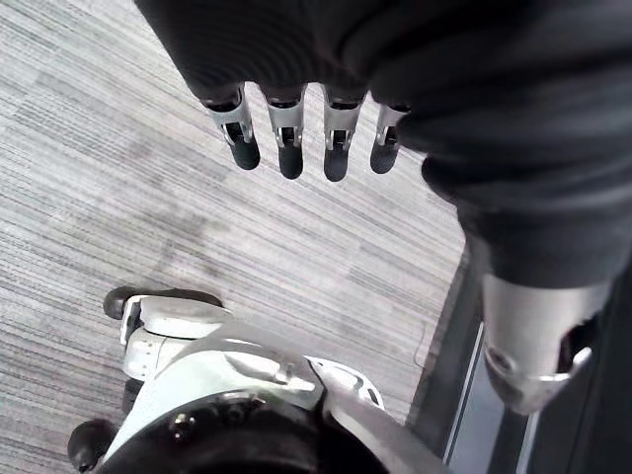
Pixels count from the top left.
What's the as-the-crow-flies distance from point (372,459) to point (121,455)?
a: 0.091 m
b: 0.222 m
c: 0.142 m
d: 0.345 m
-> a
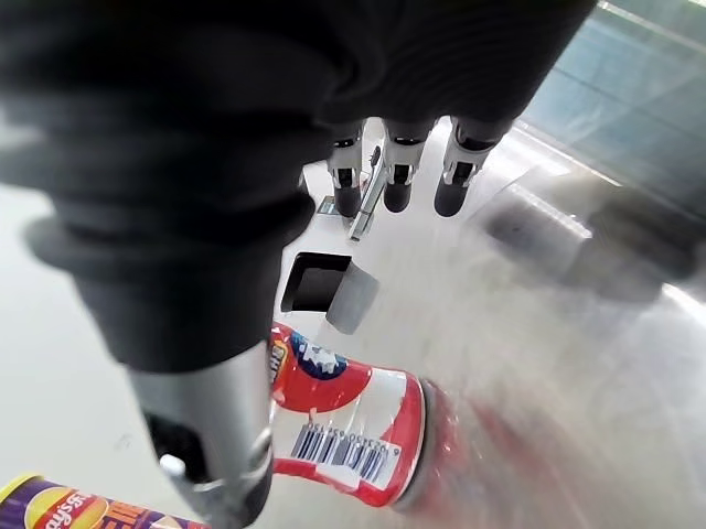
What's the as-the-crow-flies distance from point (268,257) to point (161,143)?
a: 0.069 m
b: 0.024 m
c: 0.041 m
-> b
